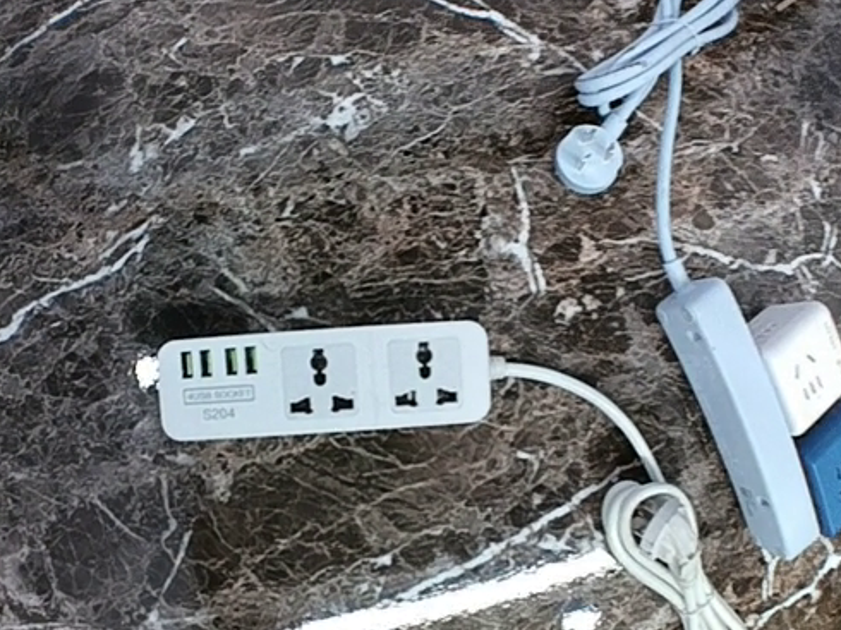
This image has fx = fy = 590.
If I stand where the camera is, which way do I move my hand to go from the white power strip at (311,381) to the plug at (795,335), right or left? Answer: right
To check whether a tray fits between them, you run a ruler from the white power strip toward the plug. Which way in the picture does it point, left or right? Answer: right
